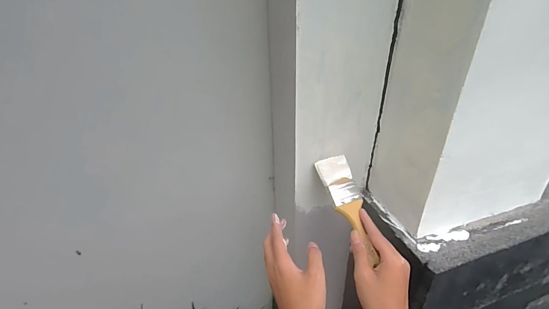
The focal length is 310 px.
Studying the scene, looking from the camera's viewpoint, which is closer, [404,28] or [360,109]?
[404,28]

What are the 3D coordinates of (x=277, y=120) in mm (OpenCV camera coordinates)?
(6, -62, 574)

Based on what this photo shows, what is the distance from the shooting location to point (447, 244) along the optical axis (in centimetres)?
46.0

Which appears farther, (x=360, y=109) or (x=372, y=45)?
(x=360, y=109)

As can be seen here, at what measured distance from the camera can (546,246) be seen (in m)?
0.504

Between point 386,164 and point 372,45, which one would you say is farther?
point 386,164

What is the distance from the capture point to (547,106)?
0.431 metres

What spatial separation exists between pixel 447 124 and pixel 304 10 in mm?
219

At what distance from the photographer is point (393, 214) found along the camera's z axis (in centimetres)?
51.4

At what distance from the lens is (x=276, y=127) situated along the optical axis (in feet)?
1.905

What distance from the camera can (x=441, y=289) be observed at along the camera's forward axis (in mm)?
438

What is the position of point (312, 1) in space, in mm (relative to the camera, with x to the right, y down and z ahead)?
(45, -182, 371)

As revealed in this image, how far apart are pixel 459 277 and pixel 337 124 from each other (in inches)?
10.88

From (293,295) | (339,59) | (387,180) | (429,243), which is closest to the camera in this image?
(293,295)

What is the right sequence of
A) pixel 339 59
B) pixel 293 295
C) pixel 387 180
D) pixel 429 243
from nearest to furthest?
1. pixel 293 295
2. pixel 339 59
3. pixel 429 243
4. pixel 387 180

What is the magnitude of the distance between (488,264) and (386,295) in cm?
19.6

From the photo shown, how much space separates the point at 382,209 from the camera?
0.528m

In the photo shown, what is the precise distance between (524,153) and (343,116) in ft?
0.902

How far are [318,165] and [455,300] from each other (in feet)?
0.966

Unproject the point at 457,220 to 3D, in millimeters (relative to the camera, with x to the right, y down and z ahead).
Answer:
(284, 103, 484)

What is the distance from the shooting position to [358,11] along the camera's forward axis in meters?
0.391

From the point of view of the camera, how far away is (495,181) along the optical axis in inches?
18.62

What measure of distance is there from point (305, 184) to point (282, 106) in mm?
148
